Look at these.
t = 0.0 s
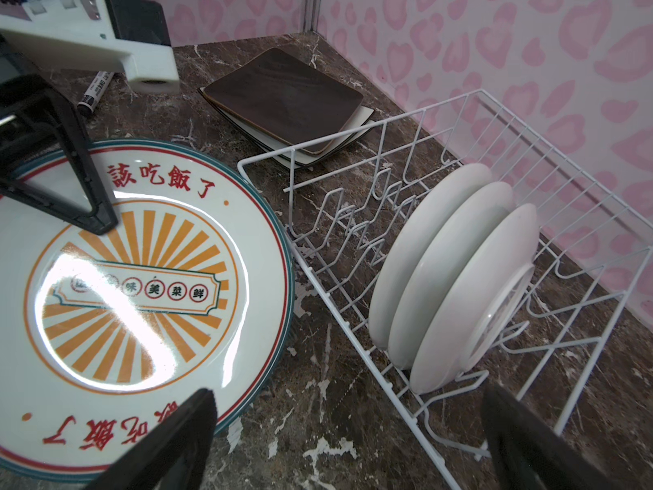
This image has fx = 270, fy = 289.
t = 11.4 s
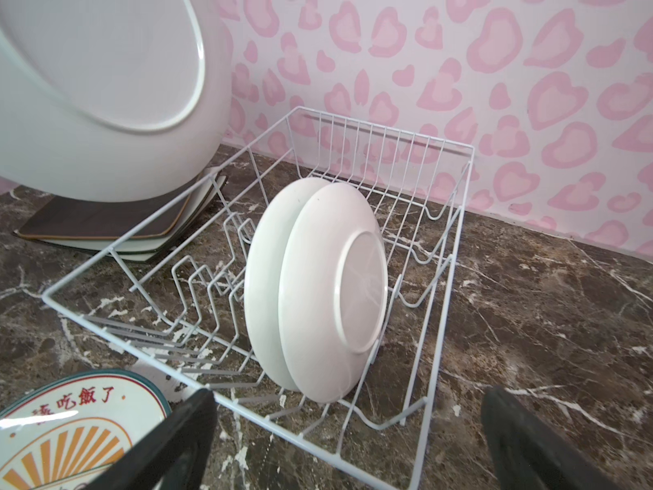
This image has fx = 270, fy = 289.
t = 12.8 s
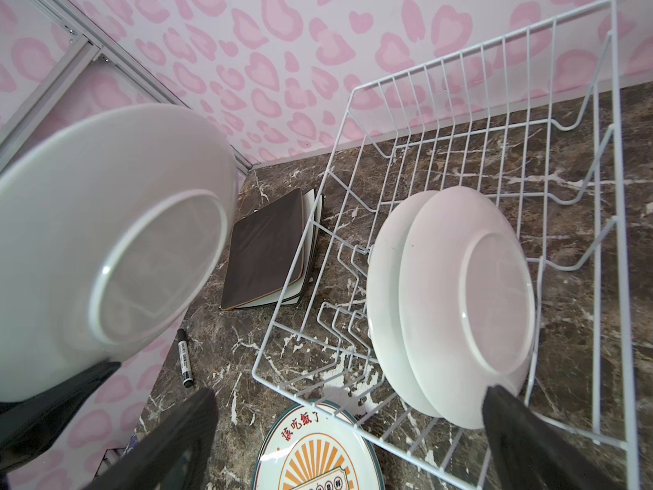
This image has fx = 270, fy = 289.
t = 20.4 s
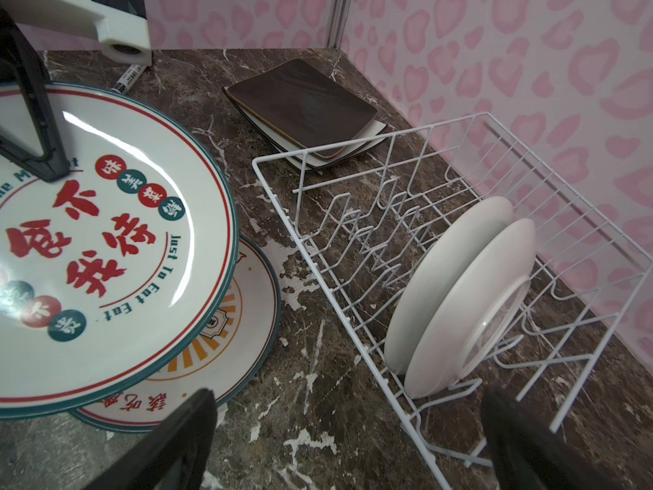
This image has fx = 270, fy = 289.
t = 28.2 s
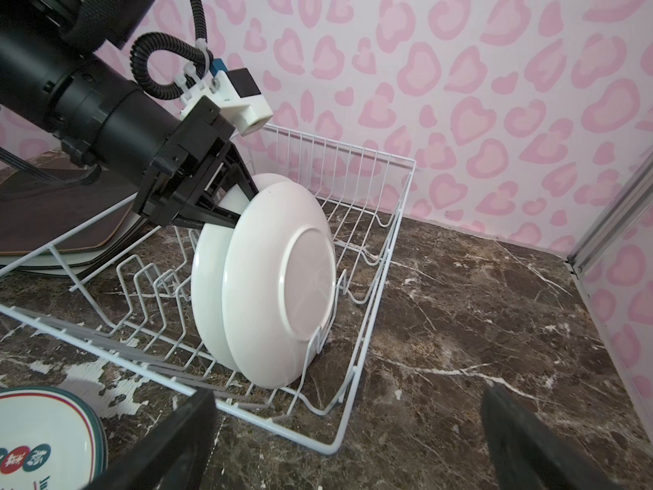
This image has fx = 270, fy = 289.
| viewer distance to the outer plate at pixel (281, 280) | 25.2 centimetres |
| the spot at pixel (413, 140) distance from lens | 51.3 centimetres |
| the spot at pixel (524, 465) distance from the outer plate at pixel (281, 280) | 20.7 centimetres |
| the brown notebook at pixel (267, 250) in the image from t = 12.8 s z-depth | 54.7 centimetres |
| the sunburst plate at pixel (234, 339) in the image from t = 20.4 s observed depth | 28.9 centimetres |
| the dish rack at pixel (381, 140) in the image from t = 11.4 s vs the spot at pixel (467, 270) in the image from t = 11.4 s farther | The dish rack at pixel (381, 140) in the image from t = 11.4 s |
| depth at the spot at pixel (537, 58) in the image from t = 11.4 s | 36.6 centimetres |
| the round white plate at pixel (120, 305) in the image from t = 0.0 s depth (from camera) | 19.8 centimetres |
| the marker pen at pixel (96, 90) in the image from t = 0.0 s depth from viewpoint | 43.1 centimetres |
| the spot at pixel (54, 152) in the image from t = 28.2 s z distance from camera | 65.6 centimetres |
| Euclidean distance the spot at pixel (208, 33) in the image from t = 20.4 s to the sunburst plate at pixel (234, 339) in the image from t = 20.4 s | 64.3 centimetres |
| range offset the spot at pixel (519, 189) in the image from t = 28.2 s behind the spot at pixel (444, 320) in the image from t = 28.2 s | 11.0 centimetres |
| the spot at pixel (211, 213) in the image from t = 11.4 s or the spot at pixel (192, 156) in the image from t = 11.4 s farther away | The spot at pixel (211, 213) in the image from t = 11.4 s |
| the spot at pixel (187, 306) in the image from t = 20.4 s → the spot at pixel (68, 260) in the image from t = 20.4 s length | 8.0 centimetres |
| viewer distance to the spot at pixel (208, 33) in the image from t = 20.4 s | 62.3 centimetres |
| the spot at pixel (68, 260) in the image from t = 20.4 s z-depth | 19.7 centimetres |
